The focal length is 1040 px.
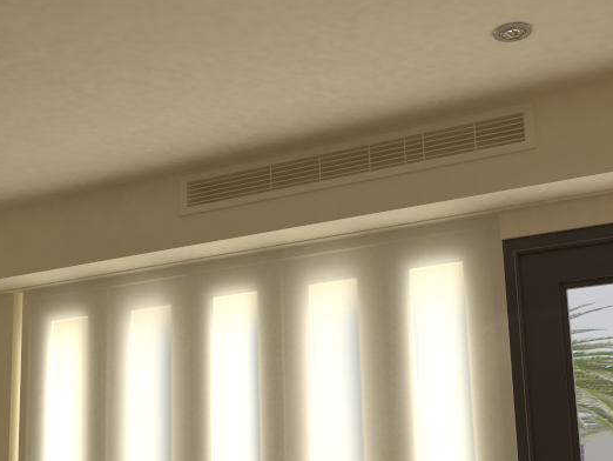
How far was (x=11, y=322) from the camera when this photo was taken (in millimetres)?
6097

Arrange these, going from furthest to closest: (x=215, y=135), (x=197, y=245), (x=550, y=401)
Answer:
(x=197, y=245), (x=215, y=135), (x=550, y=401)

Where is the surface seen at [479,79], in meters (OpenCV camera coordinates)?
(0.72, -0.62, 4.41)

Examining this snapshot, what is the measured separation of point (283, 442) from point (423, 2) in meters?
2.33

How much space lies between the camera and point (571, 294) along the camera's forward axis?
4.68 m

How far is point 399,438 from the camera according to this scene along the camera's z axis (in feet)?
15.8

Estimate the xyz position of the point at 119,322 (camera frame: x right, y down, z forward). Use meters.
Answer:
(-1.04, 0.51, 5.71)

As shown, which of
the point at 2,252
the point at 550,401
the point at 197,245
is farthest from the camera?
the point at 2,252

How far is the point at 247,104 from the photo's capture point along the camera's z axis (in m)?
4.57

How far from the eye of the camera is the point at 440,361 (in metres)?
4.81

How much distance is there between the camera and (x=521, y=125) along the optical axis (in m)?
4.75

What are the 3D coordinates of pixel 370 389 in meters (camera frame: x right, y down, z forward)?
(0.30, 0.76, 4.93)

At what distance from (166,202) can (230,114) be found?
0.90m

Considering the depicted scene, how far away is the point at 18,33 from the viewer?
3.86 m

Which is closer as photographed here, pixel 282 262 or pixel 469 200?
pixel 469 200

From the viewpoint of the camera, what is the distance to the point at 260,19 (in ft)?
12.6

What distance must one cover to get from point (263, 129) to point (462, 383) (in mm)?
1480

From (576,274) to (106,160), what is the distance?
2316mm

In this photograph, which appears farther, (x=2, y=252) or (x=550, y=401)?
(x=2, y=252)

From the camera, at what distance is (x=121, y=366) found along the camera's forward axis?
5632mm

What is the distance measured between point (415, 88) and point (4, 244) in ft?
8.73

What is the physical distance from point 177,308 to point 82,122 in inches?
50.2

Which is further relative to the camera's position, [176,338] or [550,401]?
[176,338]
